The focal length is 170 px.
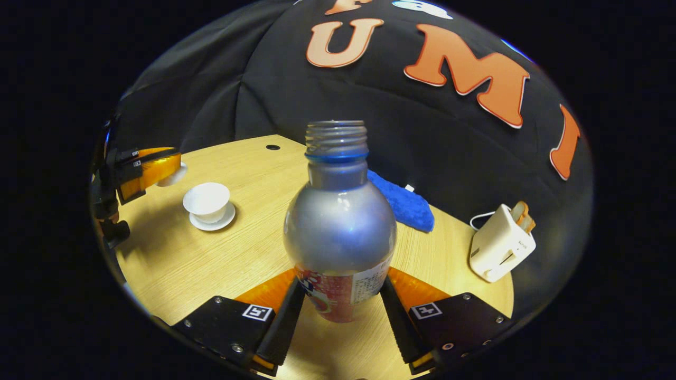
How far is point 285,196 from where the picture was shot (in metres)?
0.369

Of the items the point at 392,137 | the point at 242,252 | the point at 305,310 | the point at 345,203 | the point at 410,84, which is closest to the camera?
the point at 345,203

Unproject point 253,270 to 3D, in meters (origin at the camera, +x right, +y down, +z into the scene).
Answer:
(-0.126, 0.126, 0.200)

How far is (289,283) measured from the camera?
4.32 inches

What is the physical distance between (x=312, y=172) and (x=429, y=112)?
437 millimetres

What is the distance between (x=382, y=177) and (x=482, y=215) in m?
0.377

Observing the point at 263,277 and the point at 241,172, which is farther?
the point at 241,172

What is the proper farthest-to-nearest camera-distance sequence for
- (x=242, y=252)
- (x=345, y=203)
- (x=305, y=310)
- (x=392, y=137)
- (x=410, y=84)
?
(x=392, y=137), (x=410, y=84), (x=242, y=252), (x=305, y=310), (x=345, y=203)

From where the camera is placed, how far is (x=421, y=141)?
0.411 metres

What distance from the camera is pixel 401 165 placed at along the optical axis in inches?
19.09

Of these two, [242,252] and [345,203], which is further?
[242,252]

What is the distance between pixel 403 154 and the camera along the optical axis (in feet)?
1.524

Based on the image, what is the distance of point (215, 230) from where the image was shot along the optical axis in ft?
0.762

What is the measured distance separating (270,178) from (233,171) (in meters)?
0.117

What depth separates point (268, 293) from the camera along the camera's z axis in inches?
3.57

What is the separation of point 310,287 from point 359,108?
51.9 cm

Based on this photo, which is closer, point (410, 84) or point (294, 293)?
point (294, 293)

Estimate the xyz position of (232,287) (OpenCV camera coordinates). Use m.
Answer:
(-0.149, 0.146, 0.164)

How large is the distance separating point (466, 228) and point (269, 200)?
1.879ft

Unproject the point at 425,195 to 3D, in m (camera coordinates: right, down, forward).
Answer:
(0.271, 0.002, 0.491)

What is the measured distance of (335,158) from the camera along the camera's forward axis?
7.0 cm

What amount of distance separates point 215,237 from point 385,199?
28.1 centimetres

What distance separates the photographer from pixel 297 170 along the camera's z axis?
47.9cm
